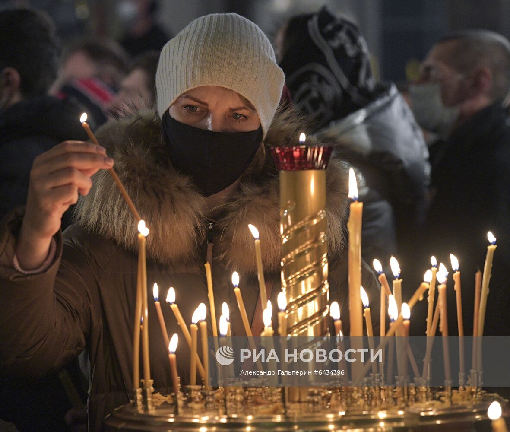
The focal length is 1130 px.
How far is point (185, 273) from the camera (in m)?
1.91
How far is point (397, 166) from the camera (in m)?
2.71
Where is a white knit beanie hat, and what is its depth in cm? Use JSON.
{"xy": [221, 63], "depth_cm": 190.4}
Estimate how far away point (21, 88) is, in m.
2.72
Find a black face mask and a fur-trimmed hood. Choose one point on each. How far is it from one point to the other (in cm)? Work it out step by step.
Black face mask: at (209, 153), depth ≈ 191.4 cm
Fur-trimmed hood: at (189, 205), depth ≈ 191.3 cm
Offset in the image plane ≈ 9.4 cm
Depth offset = 191.4 - 191.3 = 0.1 cm
Total distance = √(offset in the image plane² + depth offset²) = √(9.4² + 0.1²) = 9.4 cm
